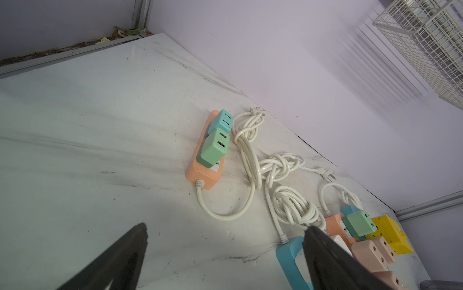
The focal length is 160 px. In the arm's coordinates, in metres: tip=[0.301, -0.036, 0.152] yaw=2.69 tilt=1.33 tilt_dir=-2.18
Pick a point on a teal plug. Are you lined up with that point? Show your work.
Teal plug: at (222, 122)
Spot straight below the gripper: (160, 277)
Error right in the picture ≈ 0.021 m
Error up in the picture ≈ 0.176 m
Picture right, in the arm's axes = (cos(yaw), sin(yaw)) = (cos(2.69), sin(2.69)) = (-0.900, 0.436)
Picture up, in the arm's axes = (-sin(yaw), cos(yaw)) = (-0.436, -0.900)
Move = error right × picture right + error up × picture up = 0.021 × (-0.900, 0.436) + 0.176 × (-0.436, -0.900) = (-0.096, -0.149) m
Goal = tip + move = (0.301, -0.036) + (-0.096, -0.149) = (0.205, -0.185) m
Length of the move = √((-0.096)² + (-0.149)²) = 0.177 m
Lined up (within 0.02 m)? 0.177 ≥ 0.02, so no
